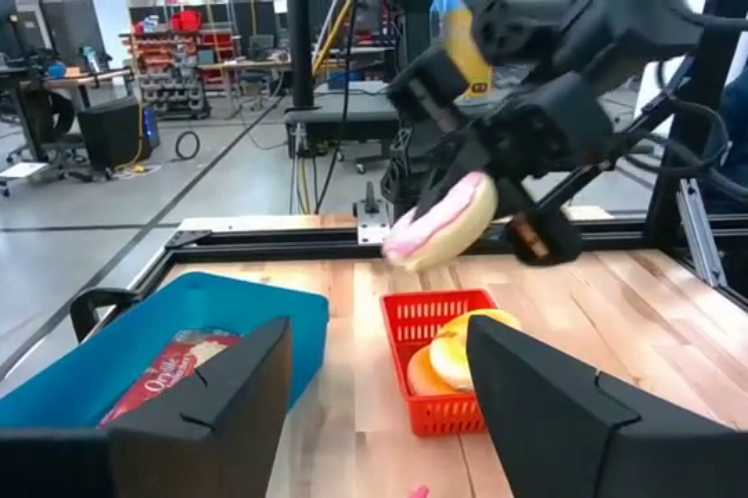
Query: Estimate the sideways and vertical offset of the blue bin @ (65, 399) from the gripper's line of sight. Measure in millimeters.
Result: Left by 249 mm, then down by 194 mm.
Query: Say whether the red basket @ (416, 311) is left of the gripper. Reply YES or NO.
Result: NO.
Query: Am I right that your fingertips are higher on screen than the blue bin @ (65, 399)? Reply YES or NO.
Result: YES.
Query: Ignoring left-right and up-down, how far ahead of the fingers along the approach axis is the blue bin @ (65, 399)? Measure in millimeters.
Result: ~220 mm.
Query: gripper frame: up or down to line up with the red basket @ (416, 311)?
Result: Down.
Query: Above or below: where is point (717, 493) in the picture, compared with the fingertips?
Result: Below.
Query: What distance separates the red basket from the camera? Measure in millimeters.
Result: ~467 mm.
